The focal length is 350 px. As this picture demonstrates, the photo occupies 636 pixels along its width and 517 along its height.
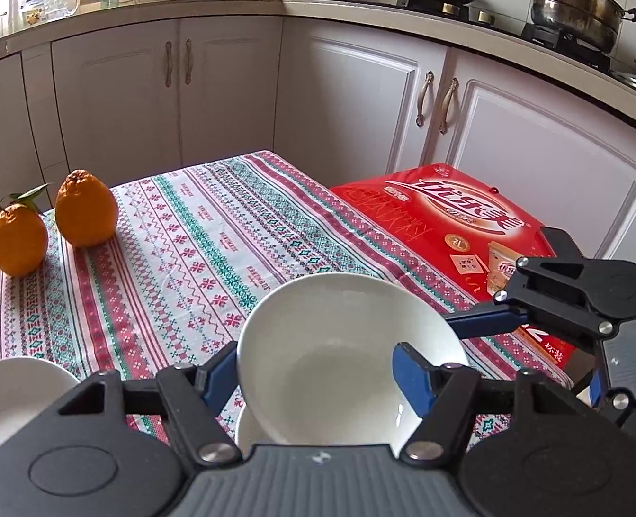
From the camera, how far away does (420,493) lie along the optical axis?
0.147 ft

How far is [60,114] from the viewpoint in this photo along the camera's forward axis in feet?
2.354

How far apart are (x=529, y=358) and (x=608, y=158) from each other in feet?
1.649

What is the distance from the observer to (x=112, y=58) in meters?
0.734

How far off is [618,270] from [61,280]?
0.482 metres

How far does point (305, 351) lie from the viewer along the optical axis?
17.2 centimetres

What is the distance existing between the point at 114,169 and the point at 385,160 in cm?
81.6

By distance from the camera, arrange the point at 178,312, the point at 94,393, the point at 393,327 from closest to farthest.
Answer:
the point at 94,393 < the point at 393,327 < the point at 178,312

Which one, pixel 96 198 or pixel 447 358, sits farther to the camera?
pixel 96 198

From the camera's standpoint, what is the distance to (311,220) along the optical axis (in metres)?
0.458

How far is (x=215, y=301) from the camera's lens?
0.331 meters

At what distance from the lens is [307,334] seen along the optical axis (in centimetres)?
17.6

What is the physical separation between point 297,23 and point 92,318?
1081 millimetres

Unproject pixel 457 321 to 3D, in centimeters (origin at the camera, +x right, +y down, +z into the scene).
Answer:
(7.4, 3.3, 17.5)

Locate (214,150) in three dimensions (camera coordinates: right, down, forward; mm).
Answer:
(-362, -376, 1156)

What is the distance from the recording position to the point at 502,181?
2.345 ft

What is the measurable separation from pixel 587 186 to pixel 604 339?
63.9 cm

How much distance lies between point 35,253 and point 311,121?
3.186ft

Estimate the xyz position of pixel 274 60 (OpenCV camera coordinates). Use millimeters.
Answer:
(-153, -689, 1089)

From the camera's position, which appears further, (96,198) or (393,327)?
(96,198)

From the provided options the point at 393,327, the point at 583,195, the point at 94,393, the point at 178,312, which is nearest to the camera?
the point at 94,393

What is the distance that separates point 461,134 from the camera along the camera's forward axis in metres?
0.750

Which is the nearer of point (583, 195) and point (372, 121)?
point (583, 195)
